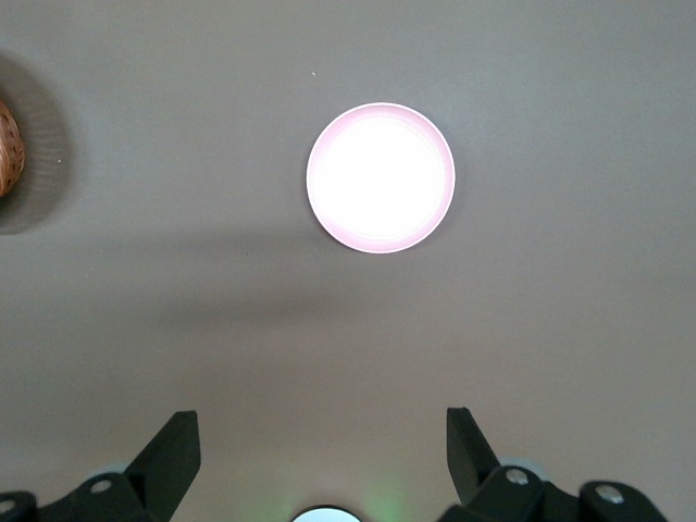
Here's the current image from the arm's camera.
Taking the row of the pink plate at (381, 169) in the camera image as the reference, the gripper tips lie below it.
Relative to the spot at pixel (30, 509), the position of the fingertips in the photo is higher.
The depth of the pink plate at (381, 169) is 56.7cm.
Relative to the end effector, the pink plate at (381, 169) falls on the right.
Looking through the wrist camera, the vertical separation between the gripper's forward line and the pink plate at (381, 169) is 13.8cm up.
